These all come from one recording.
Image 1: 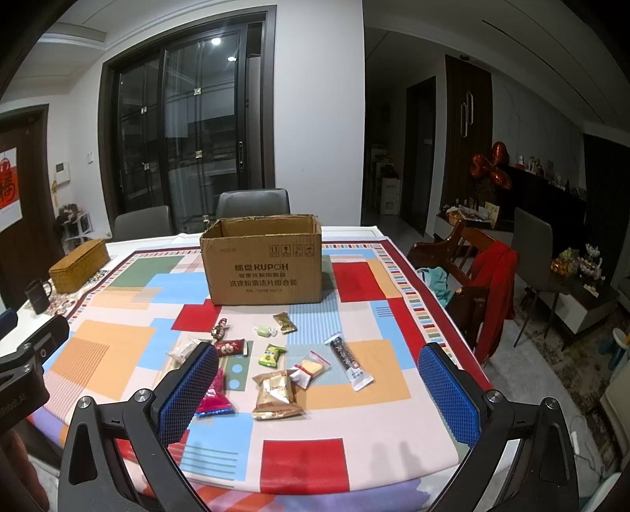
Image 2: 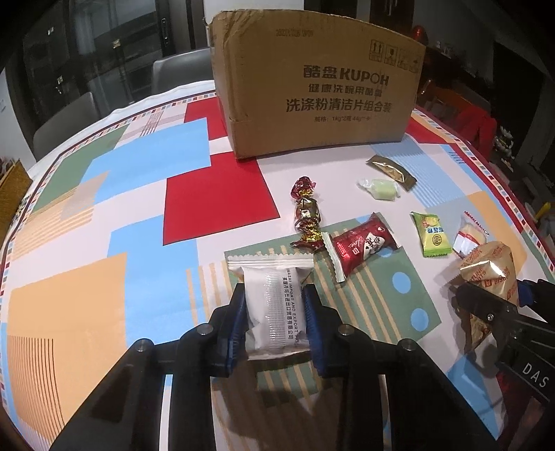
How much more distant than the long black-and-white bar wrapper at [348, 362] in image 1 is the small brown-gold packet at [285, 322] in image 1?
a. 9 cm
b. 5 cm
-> a
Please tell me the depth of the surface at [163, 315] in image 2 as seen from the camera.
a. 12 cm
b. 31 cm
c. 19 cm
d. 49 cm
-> a
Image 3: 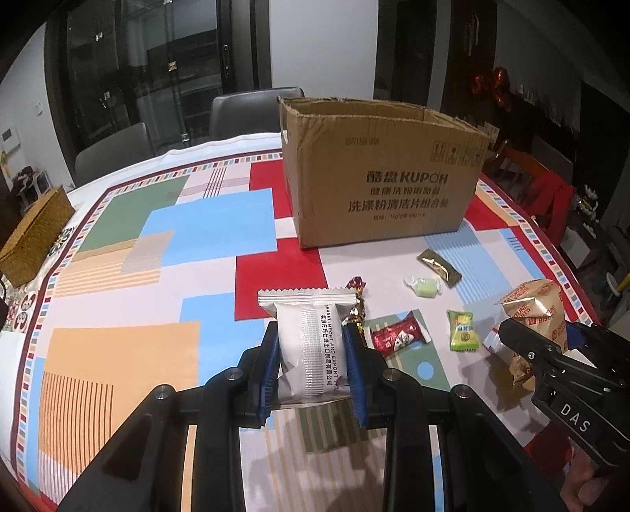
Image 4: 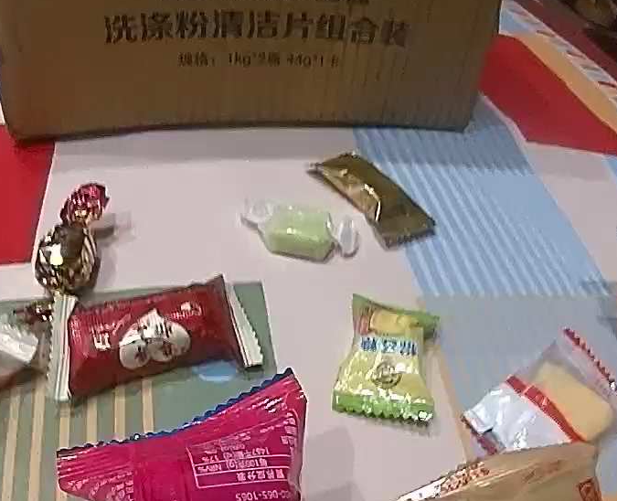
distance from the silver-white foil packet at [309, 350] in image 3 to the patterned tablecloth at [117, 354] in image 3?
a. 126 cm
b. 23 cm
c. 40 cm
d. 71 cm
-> b
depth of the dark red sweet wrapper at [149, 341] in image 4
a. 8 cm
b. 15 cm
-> b
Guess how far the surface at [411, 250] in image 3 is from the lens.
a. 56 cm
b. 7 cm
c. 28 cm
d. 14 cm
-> c
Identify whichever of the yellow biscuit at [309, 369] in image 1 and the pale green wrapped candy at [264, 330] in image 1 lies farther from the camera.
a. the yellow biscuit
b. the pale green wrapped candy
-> b
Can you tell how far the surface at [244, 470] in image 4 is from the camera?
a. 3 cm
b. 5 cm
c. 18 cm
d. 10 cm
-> d
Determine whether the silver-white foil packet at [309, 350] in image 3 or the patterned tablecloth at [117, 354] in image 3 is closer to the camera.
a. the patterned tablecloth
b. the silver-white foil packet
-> b
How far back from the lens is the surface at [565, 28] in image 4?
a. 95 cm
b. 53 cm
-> b
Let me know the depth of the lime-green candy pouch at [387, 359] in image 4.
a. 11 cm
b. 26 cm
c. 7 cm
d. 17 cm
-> d
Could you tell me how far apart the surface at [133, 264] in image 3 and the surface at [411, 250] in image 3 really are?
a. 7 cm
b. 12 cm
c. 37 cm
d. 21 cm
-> c
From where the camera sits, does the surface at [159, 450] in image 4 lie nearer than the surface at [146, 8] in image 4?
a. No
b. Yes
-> b
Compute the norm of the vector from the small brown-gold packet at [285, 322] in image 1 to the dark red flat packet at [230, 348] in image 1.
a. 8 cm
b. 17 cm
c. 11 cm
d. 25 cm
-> c
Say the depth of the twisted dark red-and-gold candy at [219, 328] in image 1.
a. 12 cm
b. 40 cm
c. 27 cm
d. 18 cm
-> b
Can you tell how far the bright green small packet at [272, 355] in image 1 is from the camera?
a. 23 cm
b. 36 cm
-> b
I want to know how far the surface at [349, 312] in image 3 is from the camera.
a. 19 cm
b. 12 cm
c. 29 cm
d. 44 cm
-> b
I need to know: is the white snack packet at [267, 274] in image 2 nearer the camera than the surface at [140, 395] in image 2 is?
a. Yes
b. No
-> b
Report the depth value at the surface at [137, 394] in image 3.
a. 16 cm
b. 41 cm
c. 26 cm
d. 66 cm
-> a
